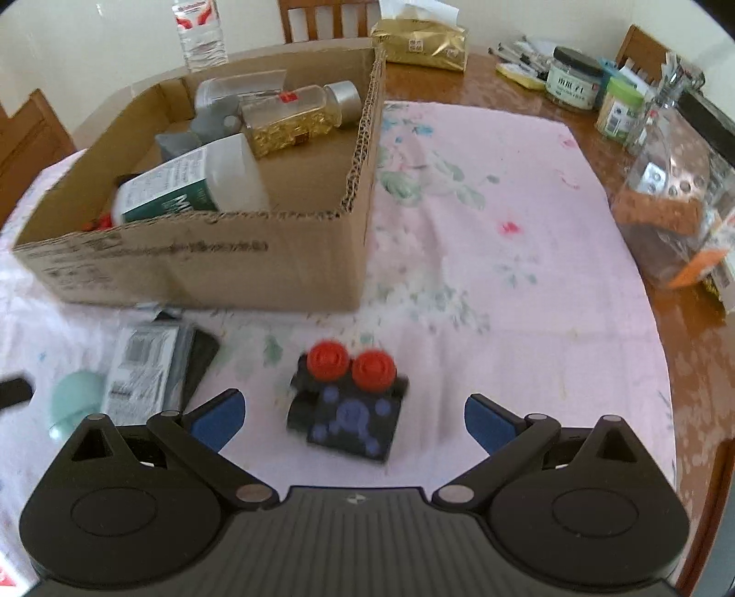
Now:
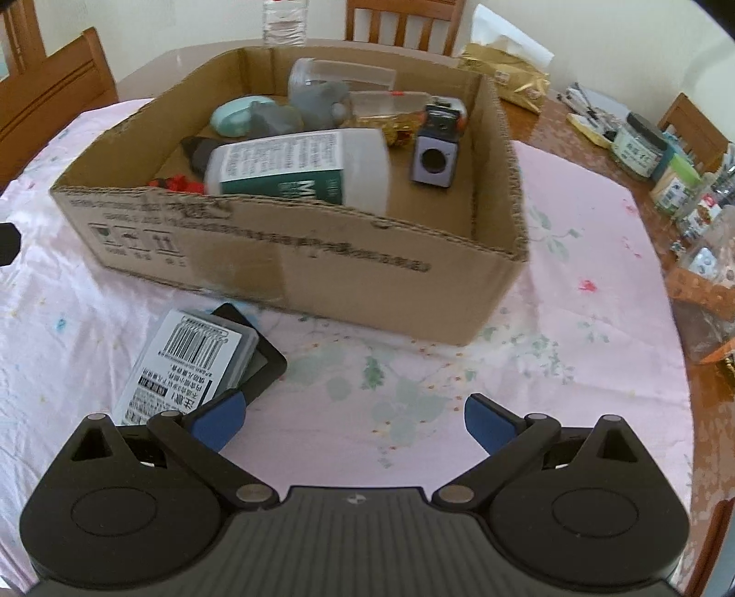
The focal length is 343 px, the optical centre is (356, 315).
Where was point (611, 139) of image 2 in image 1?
[544, 79]
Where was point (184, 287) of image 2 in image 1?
[125, 305]
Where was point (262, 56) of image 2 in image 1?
[176, 86]
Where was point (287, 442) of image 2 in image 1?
hidden
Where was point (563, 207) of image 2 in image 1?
[480, 156]
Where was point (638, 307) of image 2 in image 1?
[576, 241]
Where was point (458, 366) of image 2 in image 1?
[353, 331]
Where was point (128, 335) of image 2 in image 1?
[90, 354]
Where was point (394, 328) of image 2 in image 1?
[283, 306]
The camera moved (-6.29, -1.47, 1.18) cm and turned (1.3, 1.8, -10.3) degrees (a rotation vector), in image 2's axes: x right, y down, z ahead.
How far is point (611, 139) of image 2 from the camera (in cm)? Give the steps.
Same point in image 1: (544, 79)
Lens distortion: too large to triangulate
Depth by eye ≈ 35.6 cm
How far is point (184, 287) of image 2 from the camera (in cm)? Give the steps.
Same point in image 1: (125, 305)
Lens distortion: too large to triangulate
Depth by eye ≈ 18.4 cm
